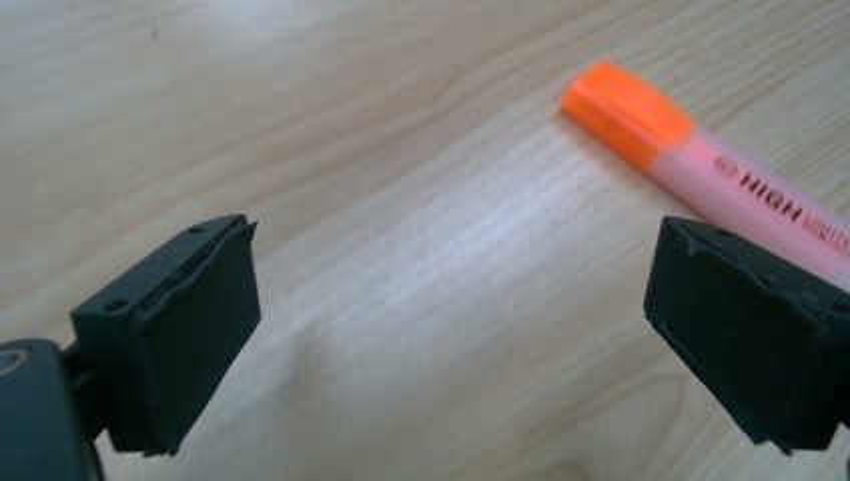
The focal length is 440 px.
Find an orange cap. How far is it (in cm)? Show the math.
Position in the image: (612, 103)
Opposite edges: (579, 77), (671, 146)
Apparent size = sqrt((671 - 579)^2 + (146 - 77)^2) = 115 px
True size ≈ 3.9 cm
Distance from the camera = focal length * true size / apparent size = 440 * 3.9 / 115 = 14.9 cm
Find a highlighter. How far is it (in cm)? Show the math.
Position in the image: (736, 195)
Opposite edges: (695, 209), (736, 151)
Apparent size = sqrt((736 - 695)^2 + (209 - 151)^2) = 71 px
True size ≈ 2.3 cm
Distance from the camera = focal length * true size / apparent size = 440 * 2.3 / 71 = 14.3 cm
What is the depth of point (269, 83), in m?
0.163
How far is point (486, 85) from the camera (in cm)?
16.8
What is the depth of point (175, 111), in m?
0.156
